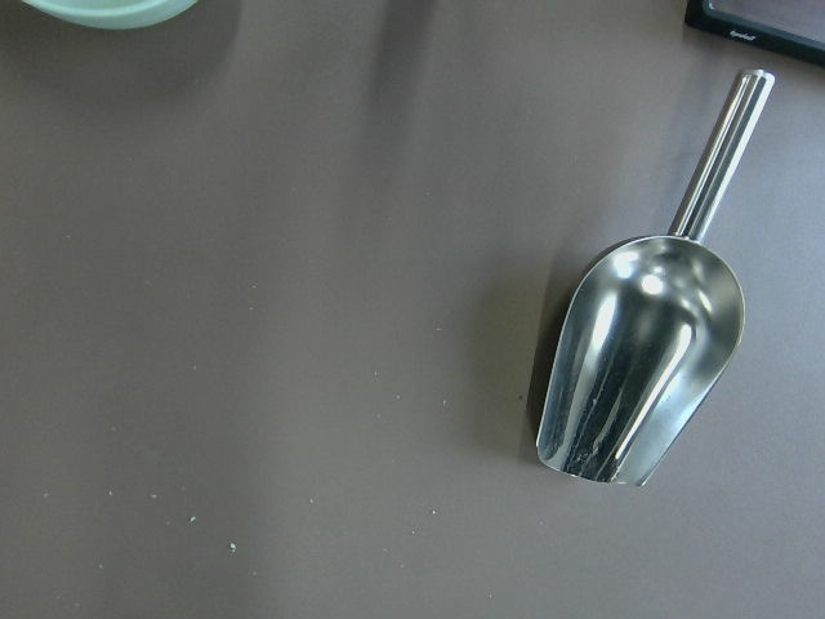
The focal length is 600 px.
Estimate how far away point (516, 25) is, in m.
0.347
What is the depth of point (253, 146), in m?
0.328
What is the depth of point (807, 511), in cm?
37.8
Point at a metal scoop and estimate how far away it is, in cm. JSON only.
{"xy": [651, 332], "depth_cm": 33.5}
